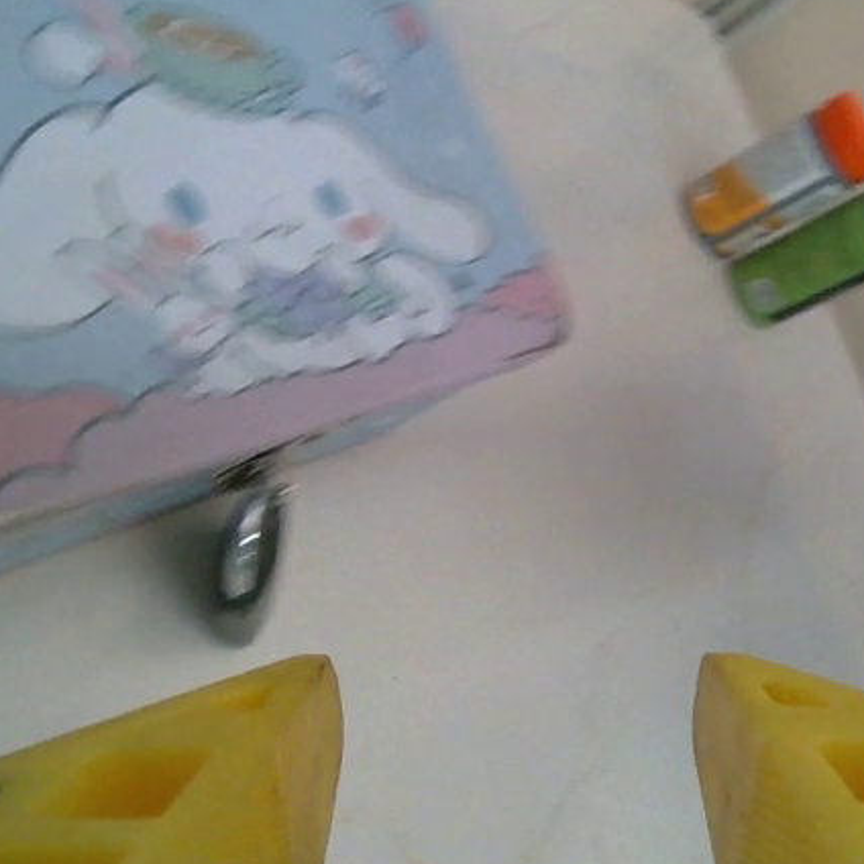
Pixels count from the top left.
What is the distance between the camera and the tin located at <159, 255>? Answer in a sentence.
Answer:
The tin located at <159, 255> has a depth from the camera of 13.6 cm.
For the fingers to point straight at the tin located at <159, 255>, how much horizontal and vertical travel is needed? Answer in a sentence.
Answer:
For a straight-on approach to the tin located at <159, 255>, shift the end effector 6.1 cm left and 3.5 cm up.
